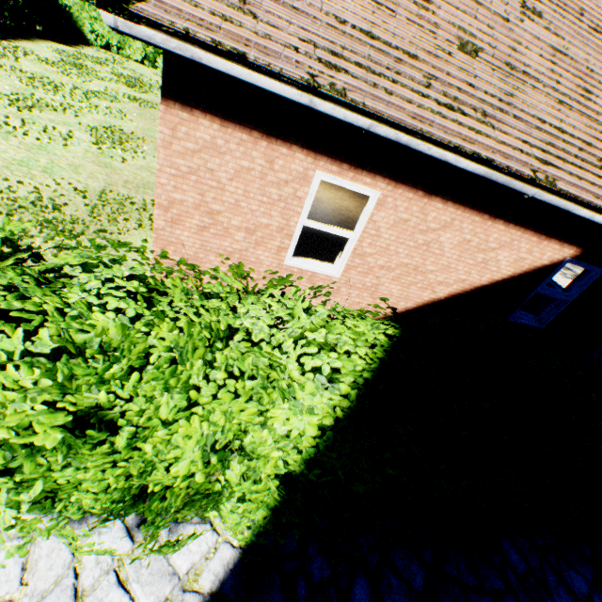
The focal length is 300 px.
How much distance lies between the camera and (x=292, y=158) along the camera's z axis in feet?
13.6

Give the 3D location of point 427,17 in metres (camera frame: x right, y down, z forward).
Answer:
(1.82, -4.08, 4.33)

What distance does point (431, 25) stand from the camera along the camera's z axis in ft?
14.2

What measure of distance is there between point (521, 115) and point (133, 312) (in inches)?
232

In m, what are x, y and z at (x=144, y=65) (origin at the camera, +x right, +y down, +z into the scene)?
(-13.06, -19.66, 25.11)

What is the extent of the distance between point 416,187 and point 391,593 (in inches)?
193

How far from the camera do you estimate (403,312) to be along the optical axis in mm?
6109

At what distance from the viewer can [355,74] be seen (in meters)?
3.67

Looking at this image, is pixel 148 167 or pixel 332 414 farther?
pixel 148 167

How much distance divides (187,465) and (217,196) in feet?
12.5

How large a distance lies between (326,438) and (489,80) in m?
5.62

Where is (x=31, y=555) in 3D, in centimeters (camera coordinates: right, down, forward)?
(-209, 197, 233)

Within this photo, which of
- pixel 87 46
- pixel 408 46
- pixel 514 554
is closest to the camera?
pixel 514 554

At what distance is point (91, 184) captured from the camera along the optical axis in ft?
23.1

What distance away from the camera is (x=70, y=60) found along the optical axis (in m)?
16.3

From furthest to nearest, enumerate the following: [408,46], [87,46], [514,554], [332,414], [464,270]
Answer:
[87,46], [464,270], [408,46], [514,554], [332,414]

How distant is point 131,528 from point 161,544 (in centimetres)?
30

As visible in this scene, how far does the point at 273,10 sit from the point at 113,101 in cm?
1373

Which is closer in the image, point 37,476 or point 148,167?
point 37,476

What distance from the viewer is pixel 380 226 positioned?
16.0ft

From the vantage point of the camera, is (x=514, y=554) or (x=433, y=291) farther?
(x=433, y=291)

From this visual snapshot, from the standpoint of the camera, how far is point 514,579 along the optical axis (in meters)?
3.37

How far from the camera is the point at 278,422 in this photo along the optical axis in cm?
157
